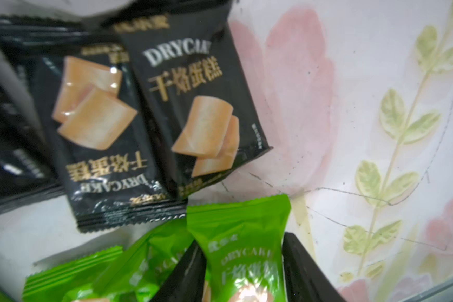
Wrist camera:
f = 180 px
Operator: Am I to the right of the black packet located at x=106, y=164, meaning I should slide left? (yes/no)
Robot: Yes
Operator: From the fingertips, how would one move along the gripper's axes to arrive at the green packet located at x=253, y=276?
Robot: Right: 0.5 centimeters / down: 0.1 centimeters / back: 1.4 centimeters
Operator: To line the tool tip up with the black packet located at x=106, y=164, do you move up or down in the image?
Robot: Up
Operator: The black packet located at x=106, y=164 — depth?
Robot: 7.4 centimeters
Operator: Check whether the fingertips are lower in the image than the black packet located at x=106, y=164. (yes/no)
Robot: Yes
